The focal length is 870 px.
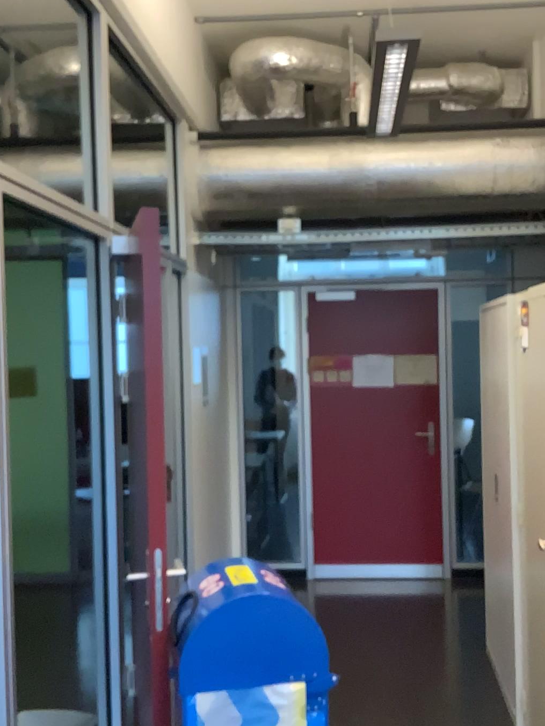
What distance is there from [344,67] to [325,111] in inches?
10.5

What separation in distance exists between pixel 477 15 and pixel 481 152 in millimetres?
851

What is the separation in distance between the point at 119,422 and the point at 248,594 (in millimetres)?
1331

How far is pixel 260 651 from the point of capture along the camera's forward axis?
2.15 m

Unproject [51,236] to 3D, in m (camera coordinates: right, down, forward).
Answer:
(-0.81, -0.46, 3.19)

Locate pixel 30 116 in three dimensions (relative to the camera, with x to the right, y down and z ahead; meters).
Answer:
(-1.19, -1.22, 4.31)

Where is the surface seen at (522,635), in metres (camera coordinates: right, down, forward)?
(1.07, 1.17, 3.67)

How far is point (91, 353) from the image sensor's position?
3.28 m

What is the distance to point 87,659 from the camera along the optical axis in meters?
3.26

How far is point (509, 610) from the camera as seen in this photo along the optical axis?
385 centimetres

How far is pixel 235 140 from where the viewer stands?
4.95 metres

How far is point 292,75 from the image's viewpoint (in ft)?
15.9

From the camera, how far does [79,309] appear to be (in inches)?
131

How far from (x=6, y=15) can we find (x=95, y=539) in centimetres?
206

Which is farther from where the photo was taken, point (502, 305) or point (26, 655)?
point (502, 305)

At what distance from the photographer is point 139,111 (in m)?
4.53

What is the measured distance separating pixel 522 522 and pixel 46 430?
200 cm

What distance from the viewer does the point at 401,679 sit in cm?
426

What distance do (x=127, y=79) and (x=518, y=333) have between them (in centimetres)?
221
